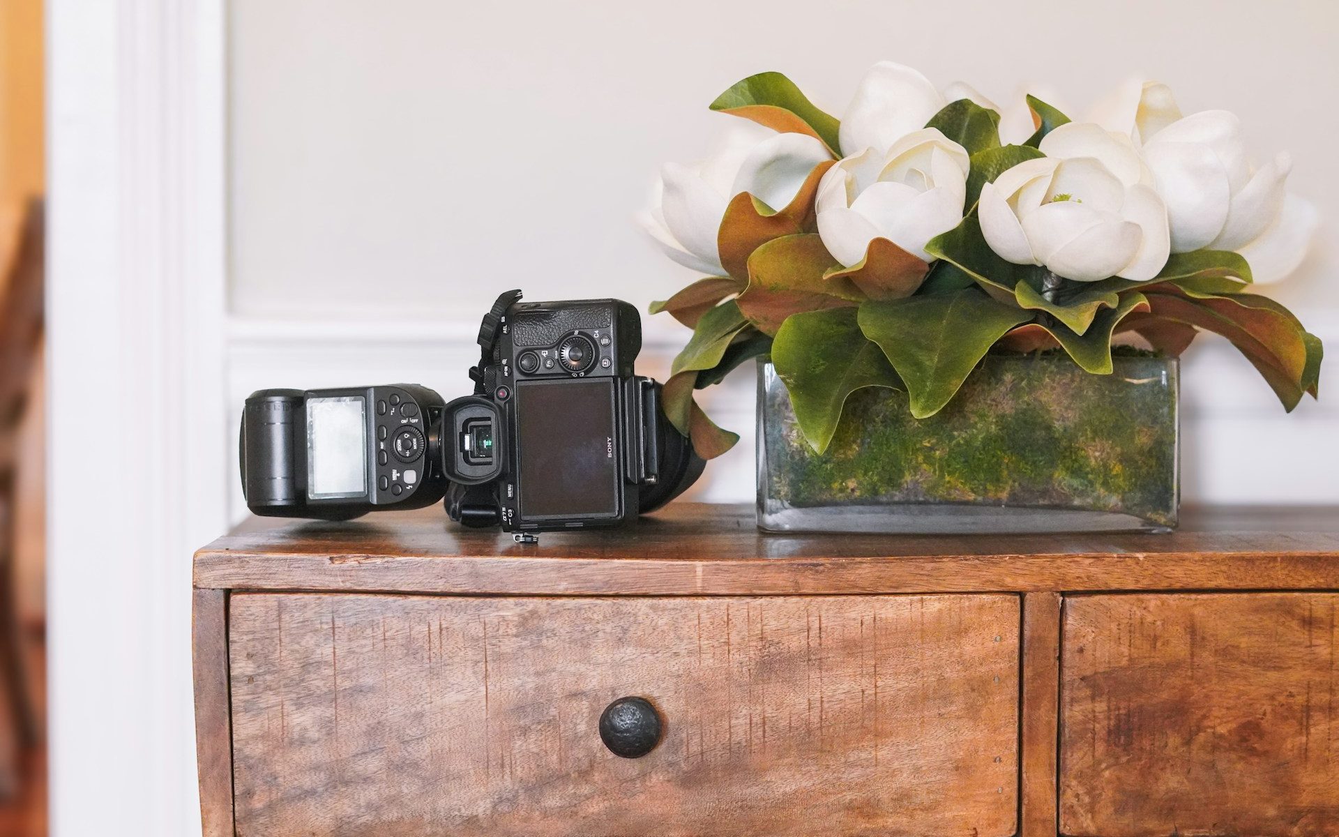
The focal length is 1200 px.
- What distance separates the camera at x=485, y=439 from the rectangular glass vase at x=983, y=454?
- approximately 280 mm
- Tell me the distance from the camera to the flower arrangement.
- approximately 647 mm
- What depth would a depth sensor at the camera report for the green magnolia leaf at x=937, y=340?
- approximately 619 mm
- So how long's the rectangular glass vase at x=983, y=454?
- approximately 236 mm
